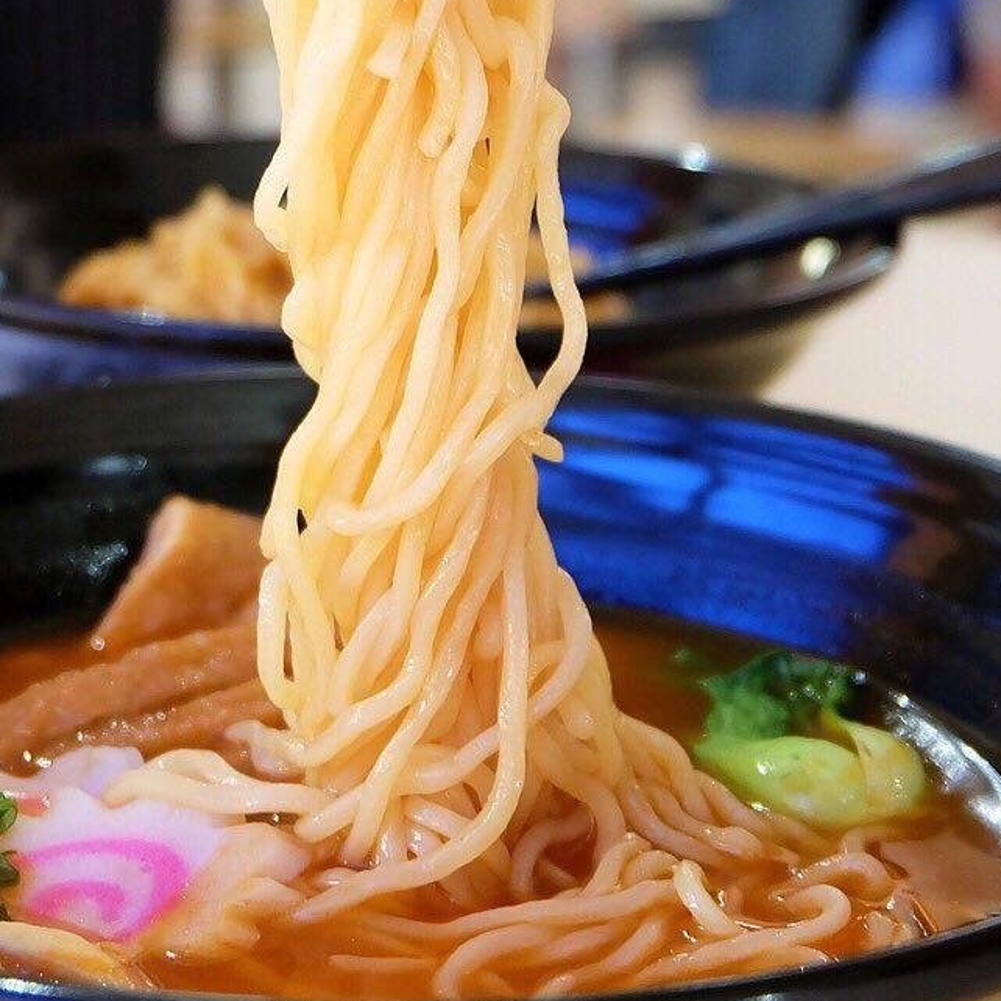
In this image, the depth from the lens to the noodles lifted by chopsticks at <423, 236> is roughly 17.4 inches.
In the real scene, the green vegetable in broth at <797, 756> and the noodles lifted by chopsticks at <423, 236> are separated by 3.6 inches, point to point.
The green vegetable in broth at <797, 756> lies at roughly 17.4 inches from the camera.
